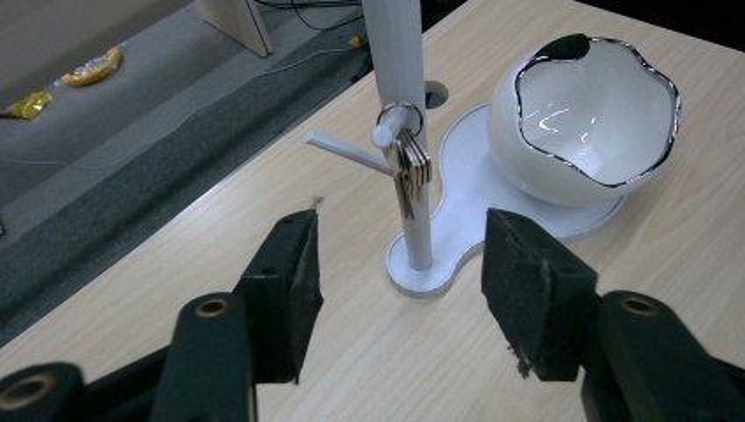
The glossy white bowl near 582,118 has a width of 5 inches.
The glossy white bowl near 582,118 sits 13 inches from the camera.
